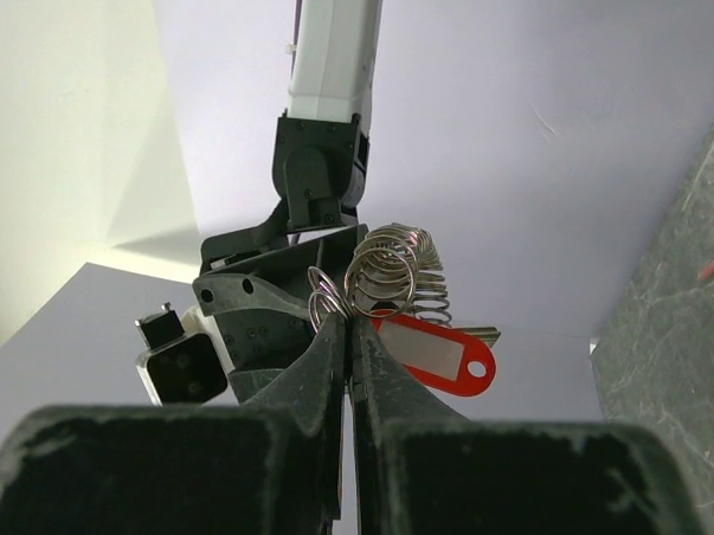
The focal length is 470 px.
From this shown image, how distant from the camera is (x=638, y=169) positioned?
731 mm

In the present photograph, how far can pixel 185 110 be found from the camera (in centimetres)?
83.9

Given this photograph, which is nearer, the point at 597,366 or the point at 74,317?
the point at 597,366

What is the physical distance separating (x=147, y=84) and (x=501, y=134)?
62.1 centimetres

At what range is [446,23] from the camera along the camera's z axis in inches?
25.59

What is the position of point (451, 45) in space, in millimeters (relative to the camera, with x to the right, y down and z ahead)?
(137, -320, 667)

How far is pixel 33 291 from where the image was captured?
132.9 cm

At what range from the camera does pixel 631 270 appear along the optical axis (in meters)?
0.86

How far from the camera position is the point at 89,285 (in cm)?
105.4

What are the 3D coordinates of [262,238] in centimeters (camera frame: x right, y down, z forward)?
(-6.8, -2.1, 33.3)

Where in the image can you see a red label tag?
(437,354)

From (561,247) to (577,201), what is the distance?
4.02 inches

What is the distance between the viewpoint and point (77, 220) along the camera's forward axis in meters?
1.09

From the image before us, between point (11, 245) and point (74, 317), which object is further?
point (11, 245)

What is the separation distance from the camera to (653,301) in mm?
719

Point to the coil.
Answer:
[396, 269]

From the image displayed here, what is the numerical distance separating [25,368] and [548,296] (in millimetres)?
1043

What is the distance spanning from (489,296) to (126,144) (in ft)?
2.63

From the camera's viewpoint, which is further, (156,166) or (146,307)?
(146,307)
